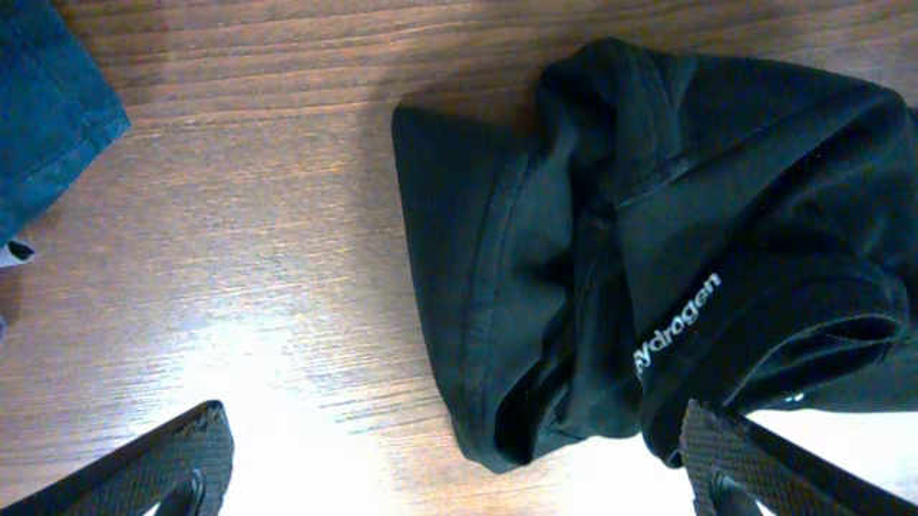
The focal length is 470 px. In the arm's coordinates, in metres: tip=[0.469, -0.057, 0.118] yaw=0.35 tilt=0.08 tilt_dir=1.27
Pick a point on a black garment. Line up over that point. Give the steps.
Black garment: pixel (664, 251)
Spot straight below the gripper: (446, 254)
Offset right in the picture ≈ 0.079 m
Offset up in the picture ≈ 0.005 m
Picture right, in the arm's axes = (cos(yaw), sin(yaw)) = (cos(0.35), sin(0.35)) = (0.939, 0.343)
Picture up, in the arm's axes = (-sin(yaw), cos(yaw)) = (-0.343, 0.939)
Move = offset right · picture right + offset up · picture up = 0.079 · (0.939, 0.343) + 0.005 · (-0.343, 0.939) = (0.072, 0.032) m
Target = tip + move = (0.469, -0.057) + (0.072, 0.032) = (0.541, -0.025) m
Distance to move = √(0.072² + 0.032²) = 0.079 m
Already lined up (within 0.02 m)? 0.079 ≥ 0.02, so no
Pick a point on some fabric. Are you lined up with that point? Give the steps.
Fabric: pixel (62, 113)
Spot straight below the gripper: (446, 254)
Offset right in the picture ≈ -0.125 m
Offset up in the picture ≈ 0.053 m
Picture right, in the arm's axes = (cos(yaw), sin(yaw)) = (cos(0.35), sin(0.35)) = (0.939, 0.343)
Picture up, in the arm's axes = (-sin(yaw), cos(yaw)) = (-0.343, 0.939)
Move = offset right · picture right + offset up · picture up = -0.125 · (0.939, 0.343) + 0.053 · (-0.343, 0.939) = (-0.136, 0.007) m
Target = tip + move = (0.469, -0.057) + (-0.136, 0.007) = (0.333, -0.050) m
Distance to move = √((-0.136)² + 0.007²) = 0.136 m
Lined up (within 0.02 m)? 0.136 ≥ 0.02, so no
